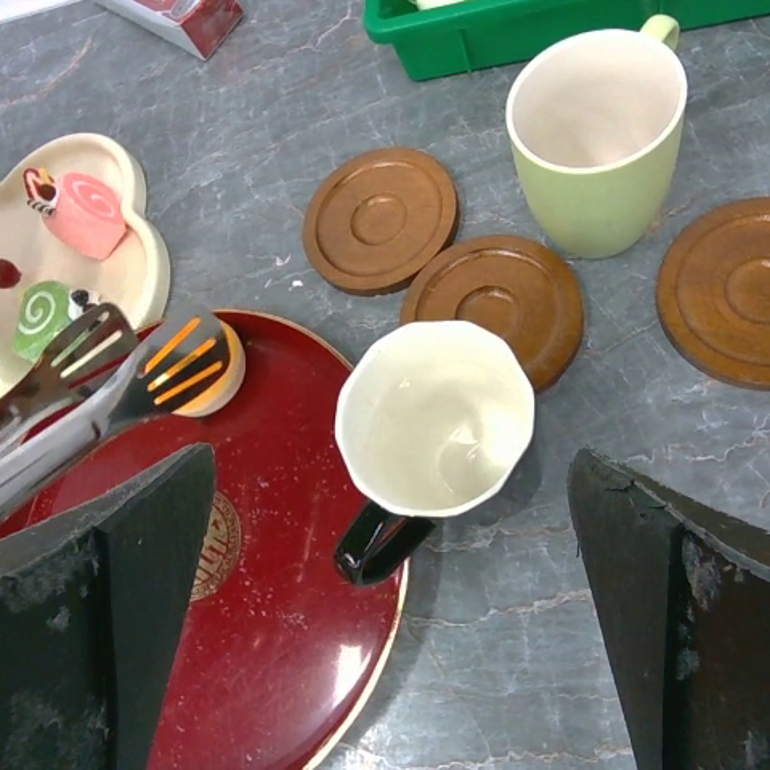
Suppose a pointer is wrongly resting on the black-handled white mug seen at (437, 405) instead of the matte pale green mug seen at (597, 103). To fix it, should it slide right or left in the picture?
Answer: right
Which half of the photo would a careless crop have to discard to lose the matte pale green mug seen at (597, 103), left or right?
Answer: right
